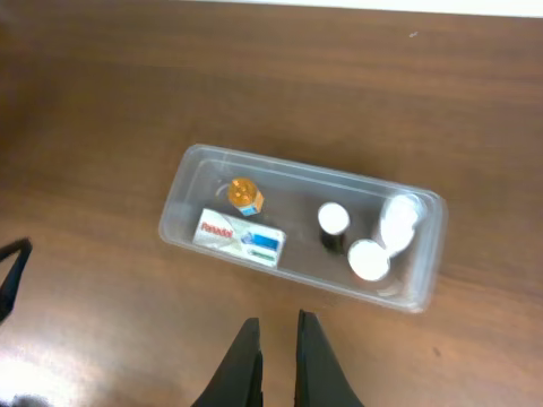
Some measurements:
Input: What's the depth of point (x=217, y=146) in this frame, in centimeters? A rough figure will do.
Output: 59
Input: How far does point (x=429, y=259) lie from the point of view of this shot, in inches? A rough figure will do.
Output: 16
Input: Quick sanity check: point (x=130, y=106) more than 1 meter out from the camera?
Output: no
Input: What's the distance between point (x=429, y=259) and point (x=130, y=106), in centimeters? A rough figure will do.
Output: 55
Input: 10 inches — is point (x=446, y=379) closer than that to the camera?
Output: no
